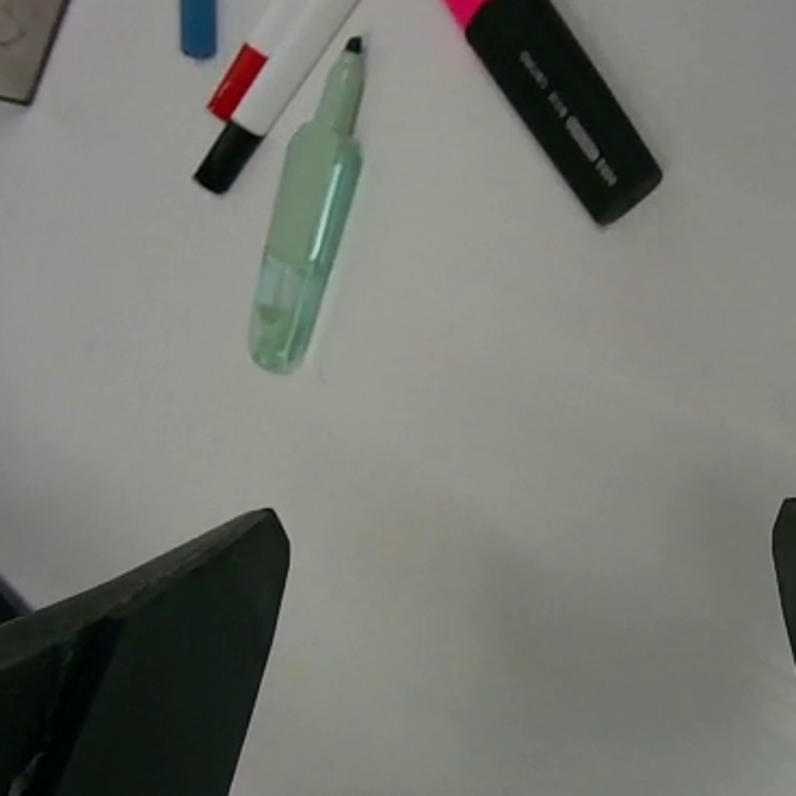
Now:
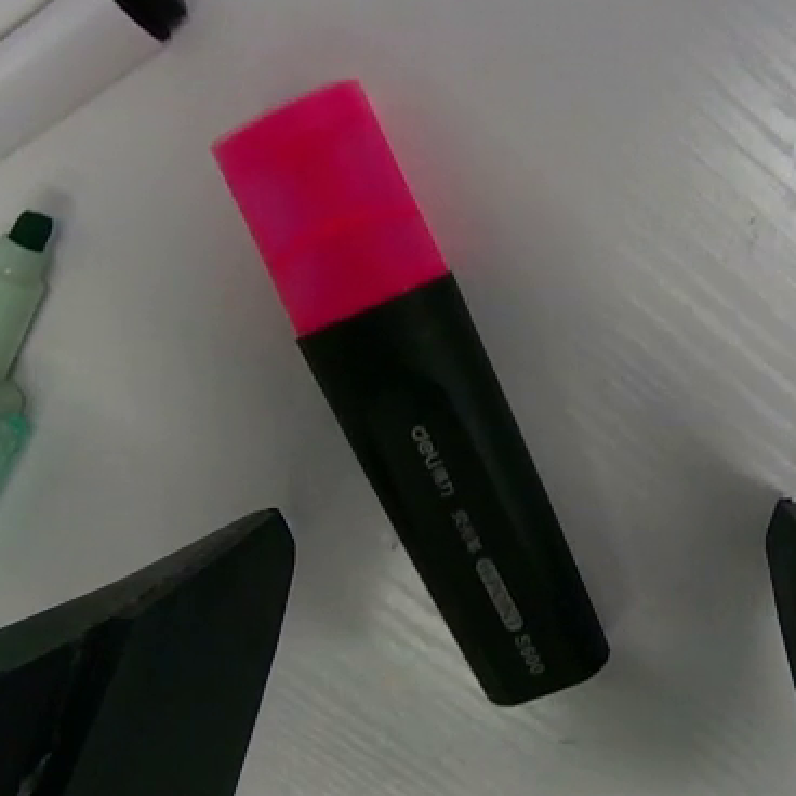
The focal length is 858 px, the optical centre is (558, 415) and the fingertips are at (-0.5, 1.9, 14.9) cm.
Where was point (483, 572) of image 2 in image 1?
[570, 126]
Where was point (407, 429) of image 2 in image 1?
[518, 56]
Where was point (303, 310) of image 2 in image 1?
[462, 15]
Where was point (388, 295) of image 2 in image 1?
out of view
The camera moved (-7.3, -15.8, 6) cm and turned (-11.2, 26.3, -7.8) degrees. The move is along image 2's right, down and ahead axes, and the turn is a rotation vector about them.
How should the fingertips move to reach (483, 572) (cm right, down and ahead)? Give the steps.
Match in image 1: (570, 126)
Lens distortion: small
Without the rotation = (570, 126) rotated by (11.2, -26.3, 7.8) degrees = (192, -146)
Disparity in y = -146 - 572 = -718 px
Pixels from centre = -146 - 415 = -561 px
Depth = (focal length * move down - pixels from centre * move ahead) / disparity = (858 * (-15.8) - (-561) * 6) / (-718) = (-13556.4 - (-3366)) / (-718) = -10190.4 / (-718) = 14.2 cm
Right of the camera = (x - centre x) * depth / focal length = (483 - 558) * 14.2 / 858 = -1.2 cm
Down from the camera = (y - centre y) * depth / focal length = (572 - 415) * 14.2 / 858 = 2.6 cm
Offset = (right, down, depth) - fingertips = (-1.2, 2.6, 14.2) - (-0.5, 1.9, 14.9) = (-0.7, 0.7, -0.7) cm
Is that point where the fingertips would close? yes
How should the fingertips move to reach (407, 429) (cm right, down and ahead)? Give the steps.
Match in image 1: (518, 56)
Lens distortion: small
Without the rotation = (518, 56) rotated by (11.2, -26.3, 7.8) degrees = (131, -266)
Disparity in y = -266 - 429 = -695 px
Pixels from centre = -266 - 415 = -681 px
Depth = (focal length * move down - pixels from centre * move ahead) / disparity = (858 * (-15.8) - (-681) * 6) / (-695) = (-13556.4 - (-4086)) / (-695) = -9470.4 / (-695) = 13.6 cm
Right of the camera = (x - centre x) * depth / focal length = (407 - 558) * 13.6 / 858 = -2.4 cm
Down from the camera = (y - centre y) * depth / focal length = (429 - 415) * 13.6 / 858 = 0.2 cm
Offset = (right, down, depth) - fingertips = (-2.4, 0.2, 13.6) - (-0.5, 1.9, 14.9) = (-1.9, -1.7, -1.3) cm
Is that point where the fingertips would close? no
